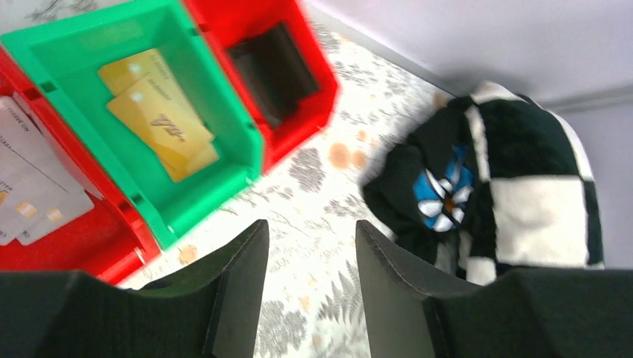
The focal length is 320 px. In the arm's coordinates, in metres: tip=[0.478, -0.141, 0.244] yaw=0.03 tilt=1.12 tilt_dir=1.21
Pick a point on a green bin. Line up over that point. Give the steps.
Green bin: pixel (60, 50)
Going straight down, the gripper lands at: (193, 219)
Error right in the image ≈ -0.103 m
Error up in the image ≈ 0.117 m
Image right, in the arm's axes = (cos(yaw), sin(yaw)) = (cos(0.03), sin(0.03)) = (1.000, 0.030)
Image up, in the arm's axes = (-sin(yaw), cos(yaw)) = (-0.030, 1.000)
Move = error right · image right + error up · image up = -0.103 · (1.000, 0.030) + 0.117 · (-0.030, 1.000) = (-0.107, 0.114) m
New position = tip + move = (0.478, -0.141) + (-0.107, 0.114) = (0.371, -0.027) m
Distance to move = √((-0.107)² + 0.114²) = 0.156 m
Lined up before the move (within 0.02 m)? 0.156 ≥ 0.02, so no
